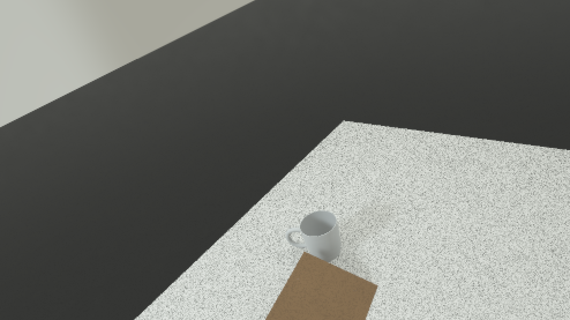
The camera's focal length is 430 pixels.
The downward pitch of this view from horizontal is 31 deg.
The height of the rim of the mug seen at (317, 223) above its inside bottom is 7.4 cm.
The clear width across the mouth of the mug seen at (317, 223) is 7.2 cm.
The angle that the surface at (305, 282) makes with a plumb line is 67 deg.
